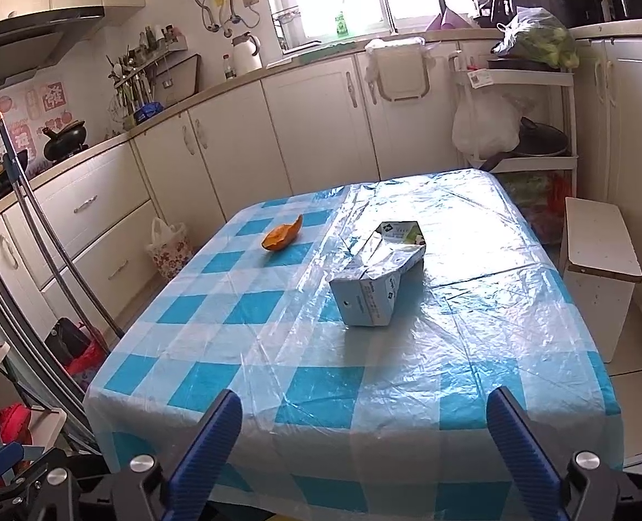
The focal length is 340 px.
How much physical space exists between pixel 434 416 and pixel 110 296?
1.473 metres

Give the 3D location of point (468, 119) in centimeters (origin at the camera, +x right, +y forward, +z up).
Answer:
(42.4, 88.2, 43.9)

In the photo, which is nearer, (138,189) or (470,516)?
(470,516)

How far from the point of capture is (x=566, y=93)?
78.7cm

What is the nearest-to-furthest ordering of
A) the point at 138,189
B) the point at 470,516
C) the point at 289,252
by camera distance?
the point at 470,516
the point at 289,252
the point at 138,189

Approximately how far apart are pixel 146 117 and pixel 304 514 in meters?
1.726

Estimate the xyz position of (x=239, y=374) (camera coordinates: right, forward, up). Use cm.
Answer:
(-7.1, 26.9, -9.4)

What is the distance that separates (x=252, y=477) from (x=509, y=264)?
12.35 inches

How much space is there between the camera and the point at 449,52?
93.5cm

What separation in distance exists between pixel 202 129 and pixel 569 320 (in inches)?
58.26

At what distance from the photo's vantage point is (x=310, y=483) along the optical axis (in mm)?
220

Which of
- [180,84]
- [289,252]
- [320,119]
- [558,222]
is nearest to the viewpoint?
[289,252]

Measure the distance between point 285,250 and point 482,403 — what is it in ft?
1.109

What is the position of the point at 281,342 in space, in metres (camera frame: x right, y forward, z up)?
(-0.036, 0.292, -0.072)

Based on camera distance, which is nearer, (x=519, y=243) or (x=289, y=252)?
(x=519, y=243)

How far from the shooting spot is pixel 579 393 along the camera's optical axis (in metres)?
0.153

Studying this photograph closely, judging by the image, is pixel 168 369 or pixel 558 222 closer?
pixel 168 369

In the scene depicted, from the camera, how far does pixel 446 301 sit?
0.278 m

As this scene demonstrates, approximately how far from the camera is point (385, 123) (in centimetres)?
115.5

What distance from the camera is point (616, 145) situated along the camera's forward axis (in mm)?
620

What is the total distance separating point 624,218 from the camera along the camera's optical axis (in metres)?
0.638

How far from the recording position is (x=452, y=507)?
0.619ft

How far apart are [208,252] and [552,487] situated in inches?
21.83
